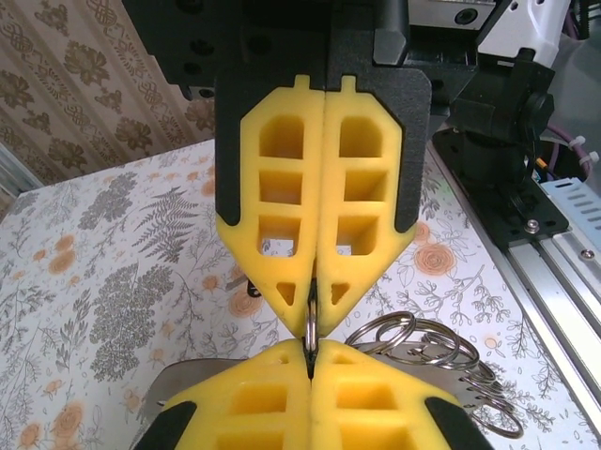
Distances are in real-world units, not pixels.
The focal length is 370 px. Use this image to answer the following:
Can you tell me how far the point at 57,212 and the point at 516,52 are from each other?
0.674 metres

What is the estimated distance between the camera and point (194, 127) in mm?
684

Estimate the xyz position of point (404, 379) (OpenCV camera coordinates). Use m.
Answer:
(0.020, 0.030, 0.071)

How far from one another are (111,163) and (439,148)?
24.18 inches

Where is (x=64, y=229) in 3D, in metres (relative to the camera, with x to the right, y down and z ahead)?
(-0.375, 0.006, 0.568)

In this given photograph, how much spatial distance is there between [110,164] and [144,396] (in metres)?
0.527

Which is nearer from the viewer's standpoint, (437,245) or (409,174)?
(409,174)

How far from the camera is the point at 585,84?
0.498 metres

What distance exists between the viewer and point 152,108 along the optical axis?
2.132ft

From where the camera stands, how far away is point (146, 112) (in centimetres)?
65.3

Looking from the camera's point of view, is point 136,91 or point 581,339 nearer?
point 581,339

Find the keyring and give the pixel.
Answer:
[309, 333]

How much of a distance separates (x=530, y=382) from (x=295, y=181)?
290 mm

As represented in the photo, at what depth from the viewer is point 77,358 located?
39.8cm

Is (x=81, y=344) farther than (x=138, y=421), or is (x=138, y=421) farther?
(x=81, y=344)

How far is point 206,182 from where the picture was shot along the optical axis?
559 mm

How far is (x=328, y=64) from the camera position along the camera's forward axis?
0.289 feet

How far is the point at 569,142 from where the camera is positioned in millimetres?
422
